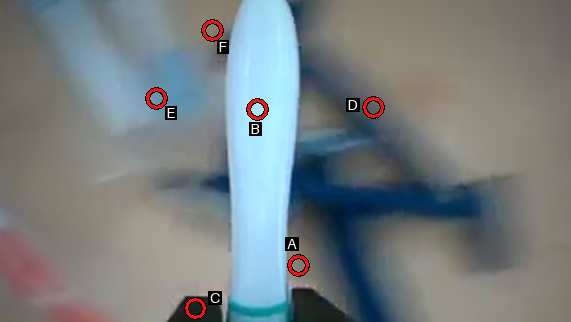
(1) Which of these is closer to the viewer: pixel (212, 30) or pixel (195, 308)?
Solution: pixel (195, 308)
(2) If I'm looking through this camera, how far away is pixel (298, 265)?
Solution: 22.4cm
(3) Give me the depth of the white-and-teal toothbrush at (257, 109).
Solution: 9.4cm
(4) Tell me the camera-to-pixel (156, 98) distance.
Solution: 23.1cm
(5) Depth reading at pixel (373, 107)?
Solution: 26.3cm
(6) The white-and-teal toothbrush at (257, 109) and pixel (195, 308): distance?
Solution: 3.3cm
